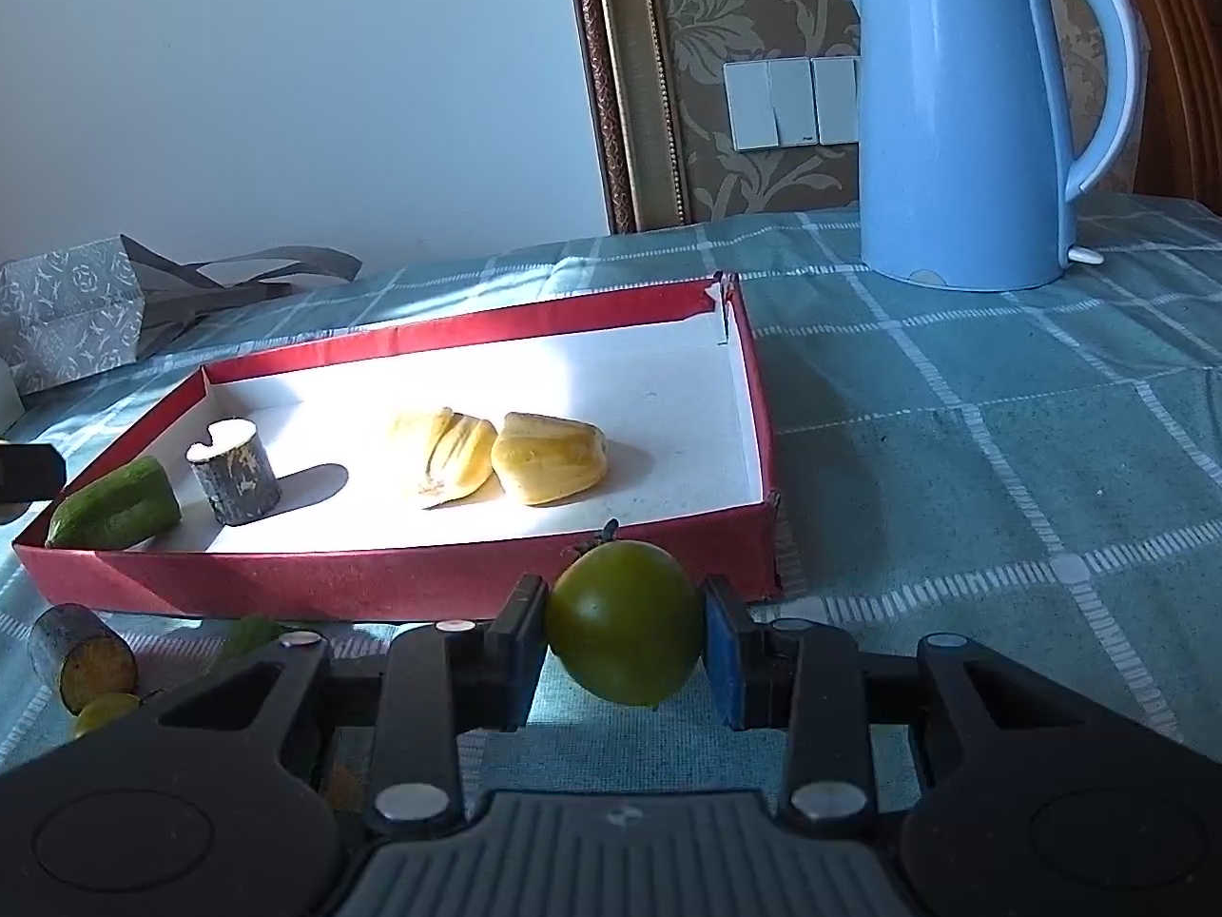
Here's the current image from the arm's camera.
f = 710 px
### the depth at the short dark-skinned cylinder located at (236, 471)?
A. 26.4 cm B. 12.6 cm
A

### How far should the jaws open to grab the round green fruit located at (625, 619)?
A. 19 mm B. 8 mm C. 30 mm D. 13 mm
C

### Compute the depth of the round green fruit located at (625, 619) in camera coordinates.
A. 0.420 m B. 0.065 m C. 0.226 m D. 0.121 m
D

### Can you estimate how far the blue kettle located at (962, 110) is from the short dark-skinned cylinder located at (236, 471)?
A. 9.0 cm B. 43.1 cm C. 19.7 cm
B

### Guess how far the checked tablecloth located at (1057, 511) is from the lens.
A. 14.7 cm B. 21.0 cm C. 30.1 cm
B

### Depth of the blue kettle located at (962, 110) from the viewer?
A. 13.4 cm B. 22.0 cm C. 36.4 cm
C

